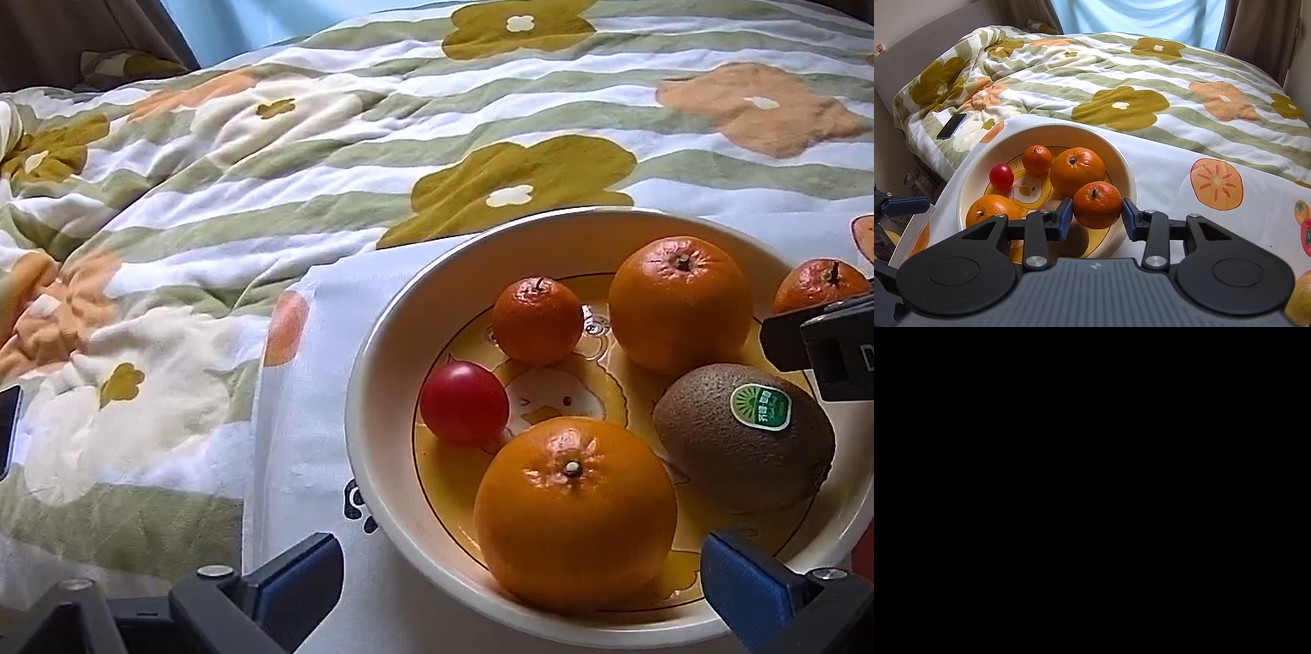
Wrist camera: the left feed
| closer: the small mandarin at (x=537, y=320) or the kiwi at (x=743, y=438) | The kiwi |
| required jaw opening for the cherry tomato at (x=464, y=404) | 3.3 centimeters |
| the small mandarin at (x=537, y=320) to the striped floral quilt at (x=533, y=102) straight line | 66.4 centimeters |
